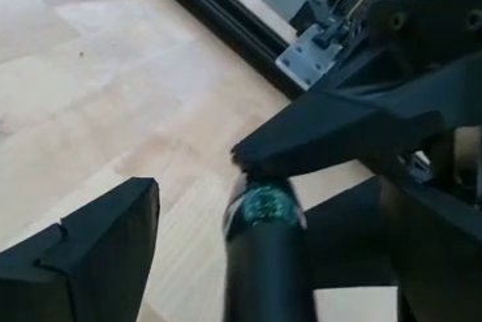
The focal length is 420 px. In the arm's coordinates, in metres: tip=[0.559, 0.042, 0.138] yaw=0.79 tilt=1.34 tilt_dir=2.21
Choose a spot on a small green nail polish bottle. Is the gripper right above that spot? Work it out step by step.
Small green nail polish bottle: pixel (263, 210)
Going straight down, the gripper lands at: (266, 184)
Offset right in the image ≈ -0.008 m
Offset up in the image ≈ -0.018 m
Image right, in the arm's axes = (cos(yaw), sin(yaw)) = (cos(0.79), sin(0.79)) = (0.704, 0.710)
Image up, in the arm's axes = (-sin(yaw), cos(yaw)) = (-0.710, 0.704)
Move = offset right × image right + offset up × image up = -0.008 × (0.704, 0.710) + (-0.018) × (-0.710, 0.704) = (0.007, -0.018) m
New position = tip + move = (0.559, 0.042) + (0.007, -0.018) = (0.566, 0.024) m
Distance to move = √(0.007² + (-0.018)²) = 0.019 m
Lined up (within 0.02 m)? 0.019 < 0.02, so yes
